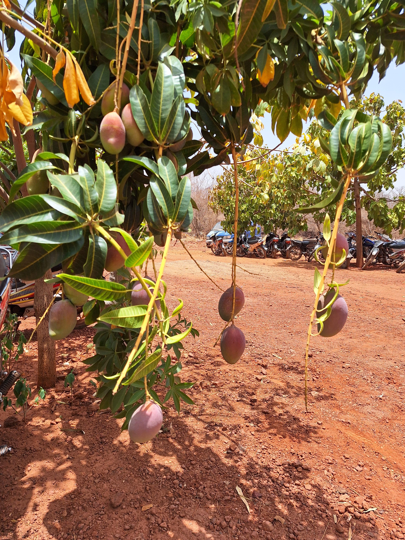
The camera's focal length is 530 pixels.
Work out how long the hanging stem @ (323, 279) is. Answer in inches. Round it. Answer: 21
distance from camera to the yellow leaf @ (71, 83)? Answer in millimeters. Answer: 1210
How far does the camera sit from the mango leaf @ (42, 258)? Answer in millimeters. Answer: 1124
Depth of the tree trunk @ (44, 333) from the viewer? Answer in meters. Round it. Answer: 2.85
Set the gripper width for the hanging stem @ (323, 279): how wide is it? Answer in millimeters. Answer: 8
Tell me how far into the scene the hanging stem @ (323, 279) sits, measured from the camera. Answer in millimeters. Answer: 1168
